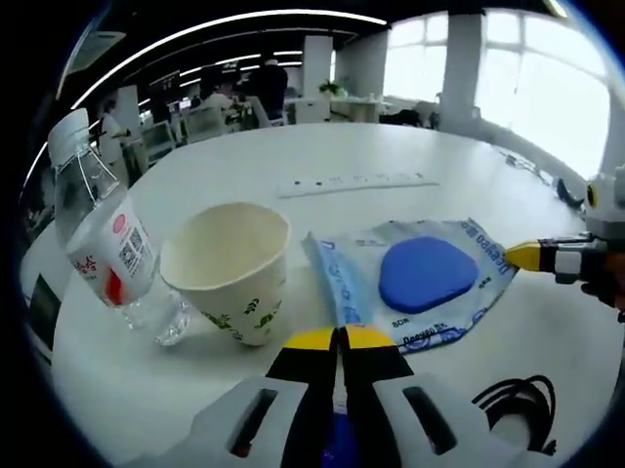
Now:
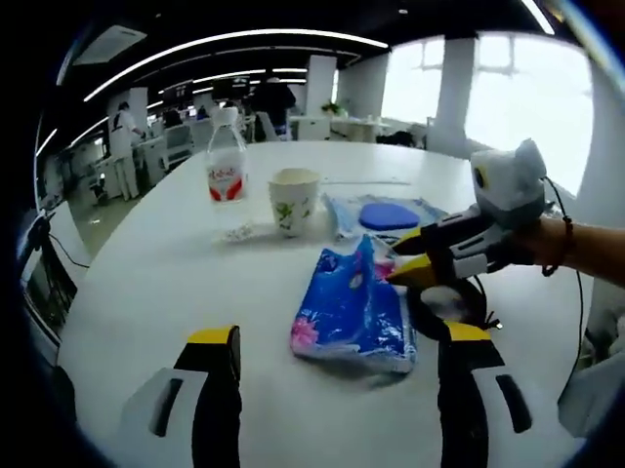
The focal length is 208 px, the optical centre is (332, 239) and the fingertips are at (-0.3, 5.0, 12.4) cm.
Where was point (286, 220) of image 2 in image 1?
[229, 332]
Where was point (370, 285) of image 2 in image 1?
out of view
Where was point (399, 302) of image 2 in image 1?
out of view
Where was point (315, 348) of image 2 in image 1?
out of view
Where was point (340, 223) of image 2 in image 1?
[340, 308]
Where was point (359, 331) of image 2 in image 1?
out of view
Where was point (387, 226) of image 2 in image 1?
[430, 304]
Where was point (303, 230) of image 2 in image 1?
[267, 336]
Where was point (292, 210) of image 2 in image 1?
[229, 323]
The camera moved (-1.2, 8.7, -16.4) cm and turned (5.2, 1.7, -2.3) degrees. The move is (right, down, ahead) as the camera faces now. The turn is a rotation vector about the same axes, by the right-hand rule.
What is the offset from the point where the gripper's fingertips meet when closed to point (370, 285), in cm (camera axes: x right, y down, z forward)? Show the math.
In image 1: out of view, so can't triangulate
Estimated depth: about 18.3 cm
Right of the camera = (x - centre x) * depth / focal length = (370 - 332) * 18.3 / 208 = 3.3 cm
Down from the camera = (y - centre y) * depth / focal length = (285 - 239) * 18.3 / 208 = 4.0 cm
From the fingertips = (right, down, depth) - fingertips = (3.3, 4.0, 18.3) - (-0.3, 5.0, 12.4) = (3.6, -1.0, 5.9) cm
Would the fingertips close on that exact spot? no
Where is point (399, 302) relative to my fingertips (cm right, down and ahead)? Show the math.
In image 1: out of view, so can't triangulate
Estimated depth: about 19.3 cm
Right of the camera: about 6.7 cm
Down from the camera: about 6.3 cm
From the fingertips = (right, down, depth) - fingertips = (6.7, 6.3, 19.3) - (-0.3, 5.0, 12.4) = (7.0, 1.3, 6.9) cm
Would the fingertips close on that exact spot? no
